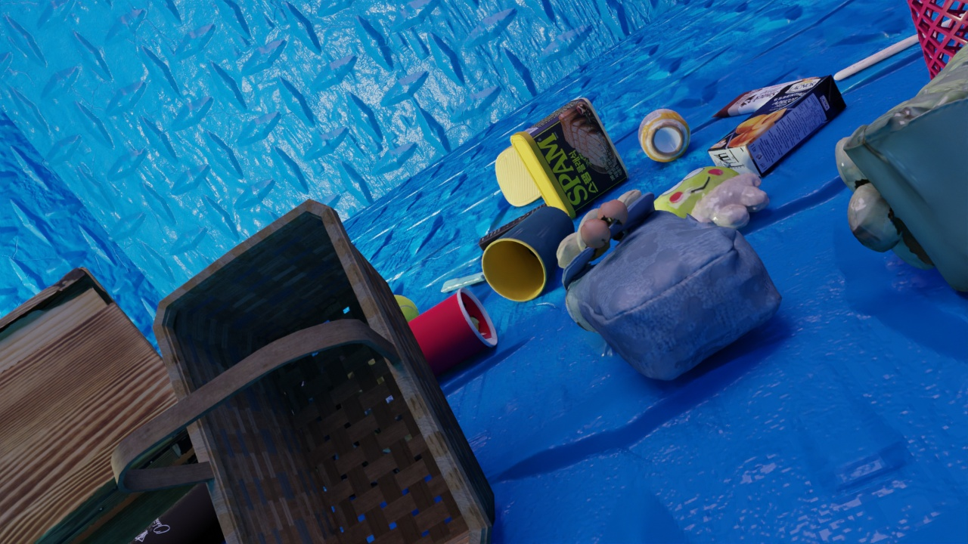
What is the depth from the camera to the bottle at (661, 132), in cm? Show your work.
Edge pixels: (664, 108), (664, 162)
Actual size across the view ≈ 7.2 cm
Apparent size = 162 − 108 = 54 px
Focal length ≈ 690 px
Depth = focal length × actual size ÷ apparent size = 690 × 7.2 ÷ 54 = 92.0 cm
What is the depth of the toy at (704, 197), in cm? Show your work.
Edge pixels: (654, 205), (769, 200)
Actual size across the view ≈ 10.7 cm
Apparent size = √((769 − 654)² + (205 − 200)²) = 115 px
Depth = focal length × actual size ÷ apparent size = 690 × 10.7 ÷ 115 = 64.2 cm
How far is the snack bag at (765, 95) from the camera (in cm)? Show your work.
Edge pixels: (713, 116), (817, 77)
Actual size across the view ≈ 14.1 cm
Apparent size = √((817 − 713)² + (116 − 77)²) = 111 px
Depth = focal length × actual size ÷ apparent size = 690 × 14.1 ÷ 111 = 87.6 cm
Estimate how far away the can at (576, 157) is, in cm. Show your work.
Edge pixels: (546, 117), (593, 201)
Actual size across the view ≈ 13.2 cm
Apparent size = √((593 − 546)² + (201 − 117)²) = 96 px
Depth = focal length × actual size ÷ apparent size = 690 × 13.2 ÷ 96 = 94.9 cm
